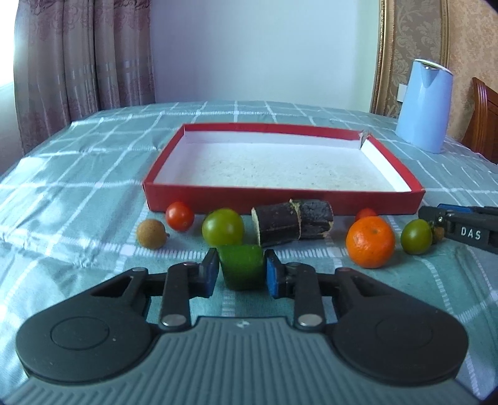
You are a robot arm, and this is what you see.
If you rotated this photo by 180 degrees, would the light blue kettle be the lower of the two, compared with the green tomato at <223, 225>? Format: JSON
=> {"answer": "yes"}
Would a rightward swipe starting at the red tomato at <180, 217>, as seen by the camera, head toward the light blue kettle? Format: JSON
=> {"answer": "yes"}
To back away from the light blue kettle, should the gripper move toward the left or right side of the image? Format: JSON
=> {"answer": "left"}
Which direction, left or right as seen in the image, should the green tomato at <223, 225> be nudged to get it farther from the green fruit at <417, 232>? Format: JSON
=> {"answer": "left"}
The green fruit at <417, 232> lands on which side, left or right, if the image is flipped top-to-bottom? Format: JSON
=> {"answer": "right"}
